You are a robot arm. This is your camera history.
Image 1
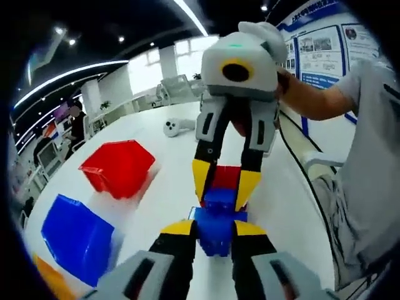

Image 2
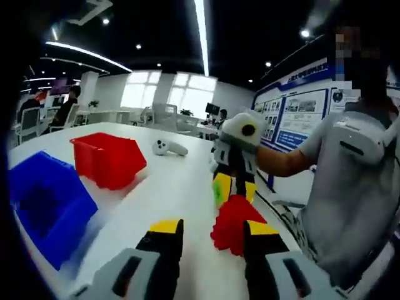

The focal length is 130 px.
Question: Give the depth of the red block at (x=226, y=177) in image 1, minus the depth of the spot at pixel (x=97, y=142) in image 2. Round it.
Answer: -4 in

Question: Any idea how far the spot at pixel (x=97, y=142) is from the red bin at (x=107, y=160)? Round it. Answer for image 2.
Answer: 6 in

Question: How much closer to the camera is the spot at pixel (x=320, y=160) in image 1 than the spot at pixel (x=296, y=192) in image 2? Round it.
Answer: 45 in

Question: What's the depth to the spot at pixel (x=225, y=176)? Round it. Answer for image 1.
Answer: 6 in

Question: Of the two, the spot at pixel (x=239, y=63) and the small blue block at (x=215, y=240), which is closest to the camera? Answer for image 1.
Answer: The spot at pixel (x=239, y=63)

